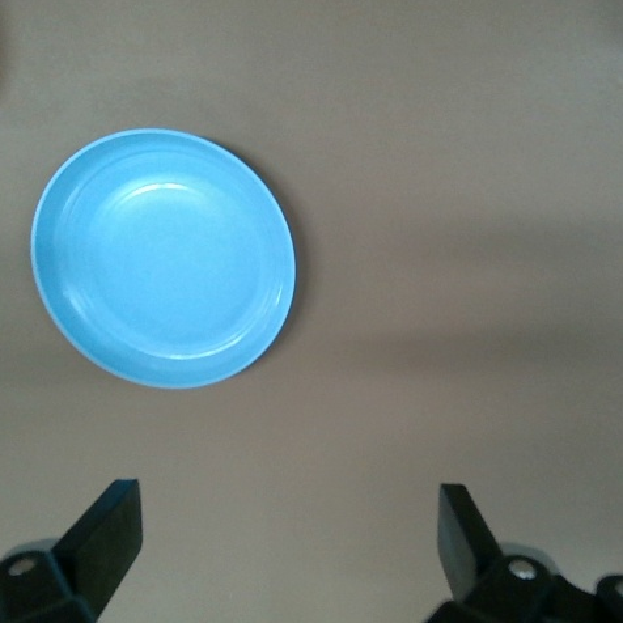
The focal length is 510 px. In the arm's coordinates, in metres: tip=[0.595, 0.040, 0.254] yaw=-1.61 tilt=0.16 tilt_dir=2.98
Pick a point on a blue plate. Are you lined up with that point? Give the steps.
Blue plate: at (162, 257)
Going straight down, the gripper lands at: (317, 301)
Gap right in the picture ~ -0.119 m
Gap up in the picture ~ 0.037 m
Picture right, in the arm's axes = (cos(yaw), sin(yaw)) = (cos(-1.61), sin(-1.61)) = (-0.039, -0.999)
Picture up, in the arm's axes = (-sin(yaw), cos(yaw)) = (0.999, -0.039)
Move = gap right * picture right + gap up * picture up = -0.119 * (-0.039, -0.999) + 0.037 * (0.999, -0.039) = (0.042, 0.117) m
Target = tip + move = (0.595, 0.040) + (0.042, 0.117) = (0.637, 0.157) m
Length of the move = sqrt(0.042**2 + 0.117**2) = 0.124 m
Lined up (within 0.02 m)? 0.124 >= 0.02, so no
